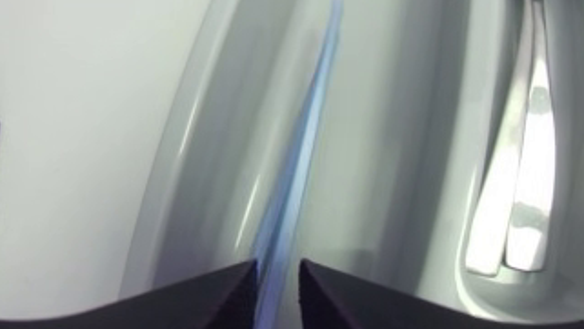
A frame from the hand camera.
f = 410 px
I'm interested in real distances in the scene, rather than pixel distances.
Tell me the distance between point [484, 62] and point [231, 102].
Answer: ~8.4 cm.
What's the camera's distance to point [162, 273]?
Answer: ~11.9 cm.
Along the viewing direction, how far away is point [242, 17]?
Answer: ~13.3 cm.
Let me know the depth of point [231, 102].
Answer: ~14.0 cm.
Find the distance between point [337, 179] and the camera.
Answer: ~15.9 cm.
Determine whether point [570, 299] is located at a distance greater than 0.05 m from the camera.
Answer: Yes.
